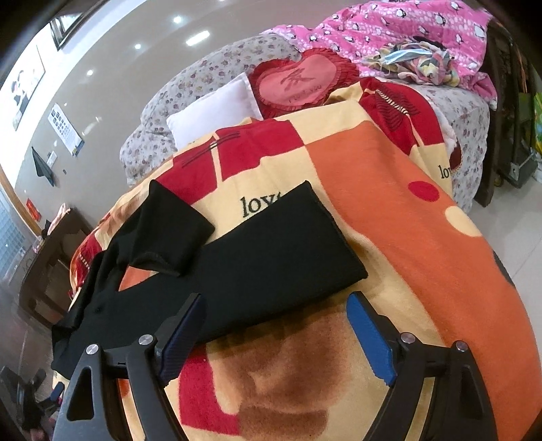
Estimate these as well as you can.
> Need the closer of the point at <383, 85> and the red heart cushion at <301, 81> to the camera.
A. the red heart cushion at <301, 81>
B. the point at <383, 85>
B
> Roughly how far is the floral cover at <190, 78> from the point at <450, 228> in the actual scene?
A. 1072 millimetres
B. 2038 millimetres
A
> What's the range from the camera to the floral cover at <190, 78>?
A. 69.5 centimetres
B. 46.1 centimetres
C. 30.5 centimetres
A
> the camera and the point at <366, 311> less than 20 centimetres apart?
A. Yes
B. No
A
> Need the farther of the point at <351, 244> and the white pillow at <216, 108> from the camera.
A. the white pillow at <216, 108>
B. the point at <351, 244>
A
